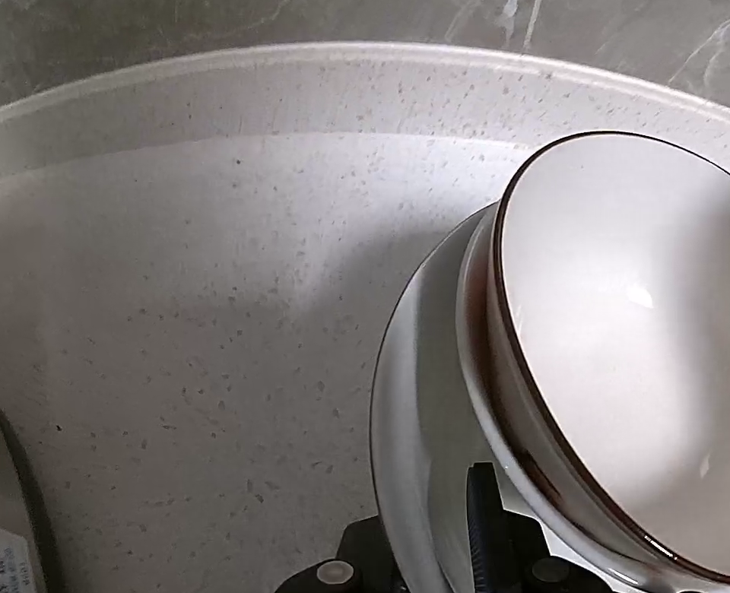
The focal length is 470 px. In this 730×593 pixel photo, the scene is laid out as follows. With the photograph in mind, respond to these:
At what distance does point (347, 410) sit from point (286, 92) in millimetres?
196

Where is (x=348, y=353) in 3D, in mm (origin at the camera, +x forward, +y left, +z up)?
(214, 8, -26)

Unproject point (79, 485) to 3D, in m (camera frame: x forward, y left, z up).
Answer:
(0.182, 0.141, -0.082)

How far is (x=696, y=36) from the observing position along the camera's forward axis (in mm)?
211

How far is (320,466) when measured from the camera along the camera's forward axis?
18.7 cm

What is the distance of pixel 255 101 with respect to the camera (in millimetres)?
277

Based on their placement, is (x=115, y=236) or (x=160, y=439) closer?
(x=160, y=439)

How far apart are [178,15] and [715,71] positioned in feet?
1.127

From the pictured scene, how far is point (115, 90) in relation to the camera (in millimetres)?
261

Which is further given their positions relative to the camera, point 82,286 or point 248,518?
point 82,286

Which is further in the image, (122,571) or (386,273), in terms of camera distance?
(386,273)

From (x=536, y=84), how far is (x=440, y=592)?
0.274 meters

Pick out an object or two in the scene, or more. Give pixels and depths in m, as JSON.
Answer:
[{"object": "speckled countertop", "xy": [176, 345], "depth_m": 0.219}]

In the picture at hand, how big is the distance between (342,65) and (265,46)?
51mm

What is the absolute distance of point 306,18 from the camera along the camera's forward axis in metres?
0.241

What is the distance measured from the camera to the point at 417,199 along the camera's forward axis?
265 millimetres

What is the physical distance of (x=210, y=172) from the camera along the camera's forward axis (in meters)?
0.283

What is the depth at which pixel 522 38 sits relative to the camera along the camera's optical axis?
241 mm
